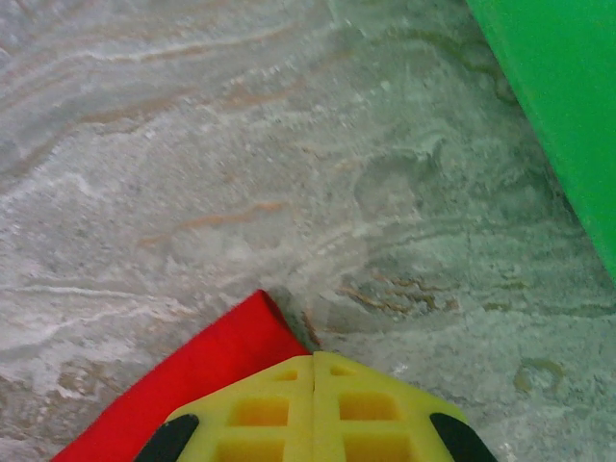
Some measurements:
The spot at 185,132 sits 15 cm from the camera.
From where the picture was taken, the spot at 308,303 is about 14 cm away.
The estimated depth of the spot at 561,408 from the camera is 12 cm.
